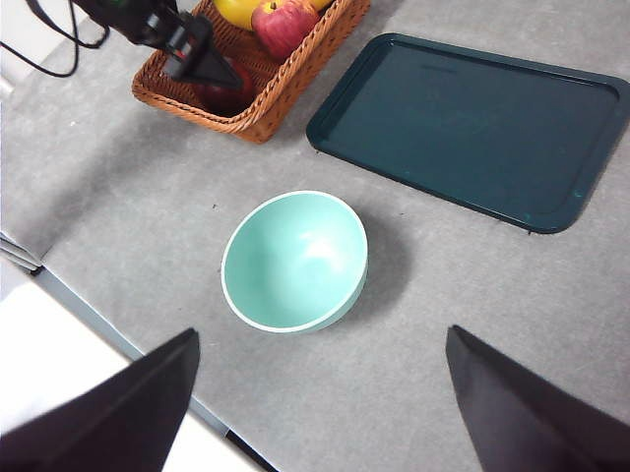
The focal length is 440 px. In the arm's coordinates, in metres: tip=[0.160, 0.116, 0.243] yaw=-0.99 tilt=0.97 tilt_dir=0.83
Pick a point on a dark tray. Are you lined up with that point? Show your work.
Dark tray: pixel (473, 129)
Spot straight below the gripper: (432, 445)
Gap right in the picture ≈ 0.070 m
Gap up in the picture ≈ 0.260 m
Picture right, in the arm's axes = (cos(yaw), sin(yaw)) = (cos(-0.99), sin(-0.99)) = (0.549, -0.836)
Picture up, in the arm's axes = (-sin(yaw), cos(yaw)) = (0.836, 0.549)
Move = gap right * picture right + gap up * picture up = 0.070 * (0.549, -0.836) + 0.260 * (0.836, 0.549) = (0.256, 0.084) m
New position = tip + move = (0.160, 0.116) + (0.256, 0.084) = (0.416, 0.200) m
Length of the move = sqrt(0.256^2 + 0.084^2) = 0.269 m
Lined up (within 0.02 m)? 0.269 >= 0.02, so no
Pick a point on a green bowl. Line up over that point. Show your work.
Green bowl: pixel (294, 261)
Spot straight below the gripper: (432, 445)
Gap right in the picture ≈ -0.100 m
Gap up in the picture ≈ 0.150 m
Picture right, in the arm's axes = (cos(yaw), sin(yaw)) = (cos(-0.99), sin(-0.99)) = (0.549, -0.836)
Picture up, in the arm's axes = (-sin(yaw), cos(yaw)) = (0.836, 0.549)
Move = gap right * picture right + gap up * picture up = -0.100 * (0.549, -0.836) + 0.150 * (0.836, 0.549) = (0.070, 0.166) m
New position = tip + move = (0.160, 0.116) + (0.070, 0.166) = (0.230, 0.282) m
Length of the move = sqrt(0.070^2 + 0.166^2) = 0.180 m
Lined up to begin with (within 0.02 m)? 0.180 >= 0.02, so no
